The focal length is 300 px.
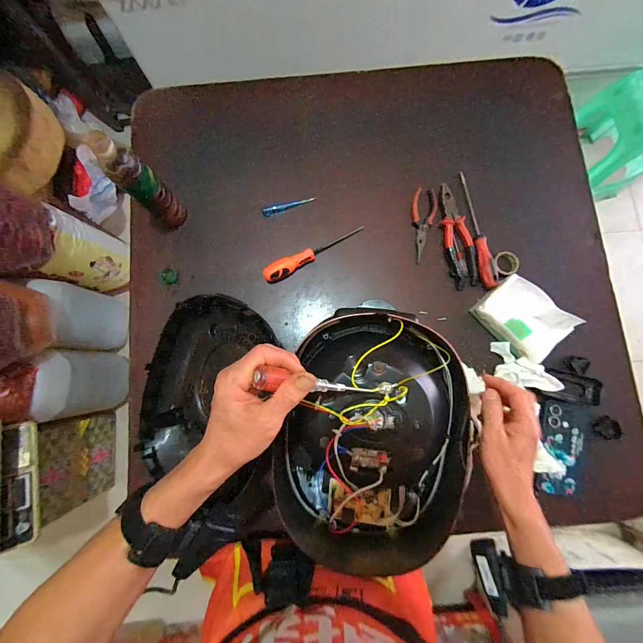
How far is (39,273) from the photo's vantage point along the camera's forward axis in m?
0.97

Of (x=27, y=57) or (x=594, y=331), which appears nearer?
(x=594, y=331)

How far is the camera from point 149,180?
1.698 feet

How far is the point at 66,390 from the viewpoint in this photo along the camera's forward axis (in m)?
0.99

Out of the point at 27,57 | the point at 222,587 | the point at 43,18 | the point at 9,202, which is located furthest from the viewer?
the point at 27,57

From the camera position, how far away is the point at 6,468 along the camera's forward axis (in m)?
0.80

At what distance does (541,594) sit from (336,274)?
1.737 ft

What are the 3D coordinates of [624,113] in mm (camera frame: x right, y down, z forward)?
(1083, -742, 1084)

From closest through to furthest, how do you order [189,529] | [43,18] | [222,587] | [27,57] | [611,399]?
[189,529] → [222,587] → [611,399] → [43,18] → [27,57]

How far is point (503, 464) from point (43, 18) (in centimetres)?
212.3

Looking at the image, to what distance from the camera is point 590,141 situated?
4.650ft

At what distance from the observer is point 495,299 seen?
54.6 cm

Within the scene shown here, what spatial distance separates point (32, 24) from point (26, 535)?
6.115 ft

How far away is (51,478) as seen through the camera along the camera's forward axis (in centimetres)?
98.8

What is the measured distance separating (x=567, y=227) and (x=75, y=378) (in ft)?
4.81

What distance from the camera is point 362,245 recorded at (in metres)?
0.63

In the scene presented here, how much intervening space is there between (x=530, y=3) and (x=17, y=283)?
1.75 meters

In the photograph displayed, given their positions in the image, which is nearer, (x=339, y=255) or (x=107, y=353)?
(x=339, y=255)

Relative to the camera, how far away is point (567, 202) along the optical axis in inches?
25.18

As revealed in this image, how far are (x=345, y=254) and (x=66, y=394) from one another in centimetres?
101.9

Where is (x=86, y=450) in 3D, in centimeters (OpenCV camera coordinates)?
(-87.0, 48.0, 112.5)

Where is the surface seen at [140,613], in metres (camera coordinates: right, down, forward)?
(-0.677, 1.089, 1.134)

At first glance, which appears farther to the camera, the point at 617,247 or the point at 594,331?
the point at 617,247
